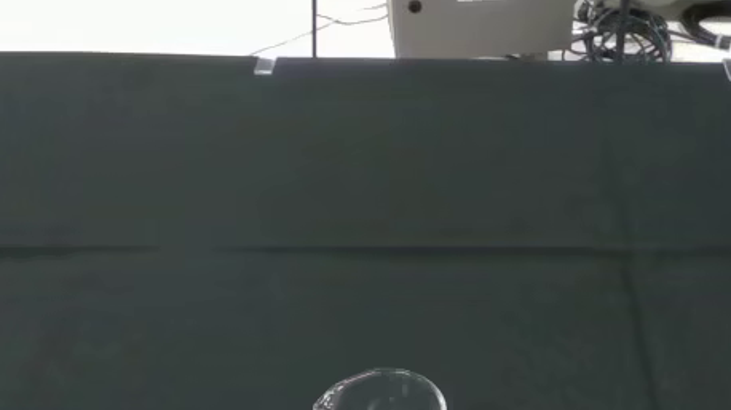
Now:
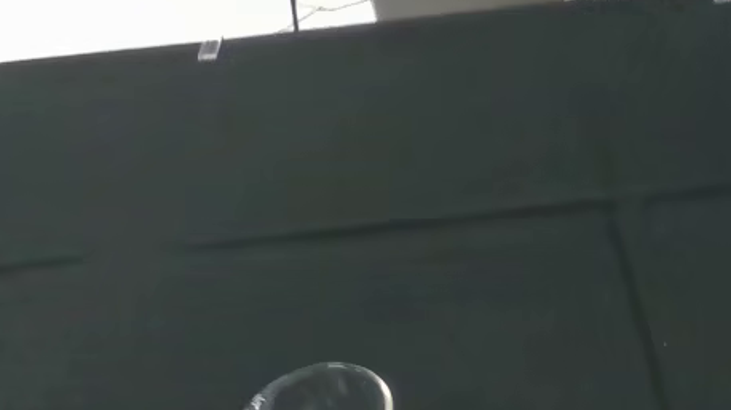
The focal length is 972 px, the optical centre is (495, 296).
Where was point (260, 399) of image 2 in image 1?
[333, 391]
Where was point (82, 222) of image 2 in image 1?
[146, 213]
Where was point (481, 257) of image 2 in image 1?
[509, 288]
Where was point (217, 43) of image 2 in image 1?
[273, 61]
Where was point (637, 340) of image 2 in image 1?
[644, 378]
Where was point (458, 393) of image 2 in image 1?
[485, 406]
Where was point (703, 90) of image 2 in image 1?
[714, 160]
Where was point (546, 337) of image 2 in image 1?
[564, 366]
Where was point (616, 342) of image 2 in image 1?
[626, 377]
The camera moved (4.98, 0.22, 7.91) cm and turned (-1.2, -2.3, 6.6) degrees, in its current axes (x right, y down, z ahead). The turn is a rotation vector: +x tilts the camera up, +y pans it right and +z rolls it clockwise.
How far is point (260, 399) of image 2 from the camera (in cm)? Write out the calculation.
Match in image 1: (333, 391)
Lens distortion: small
Without the rotation = (333, 391) rotated by (1.2, 2.3, -6.6) degrees = (384, 386)
Disparity in x = 384 - 260 = 124 px
Pixels from centre = 384 - 495 = -111 px
Depth = (focal length * move right - pixels from centre * move ahead) / disparity = (972 * 4.98 - (-111) * 7.91) / 124 = (4840.56 - (-878.01)) / 124 = 5718.57 / 124 = 46.1 cm
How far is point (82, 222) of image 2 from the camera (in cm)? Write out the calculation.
Match in image 1: (146, 213)
Lens distortion: small
Without the rotation = (146, 213) rotated by (1.2, 2.3, -6.6) degrees = (181, 232)
Disparity in x = 181 - 82 = 99 px
Pixels from centre = 181 - 495 = -314 px
Depth = (focal length * move right - pixels from centre * move ahead) / disparity = (972 * 4.98 - (-314) * 7.91) / 99 = (4840.56 - (-2483.74)) / 99 = 7324.3 / 99 = 74.0 cm
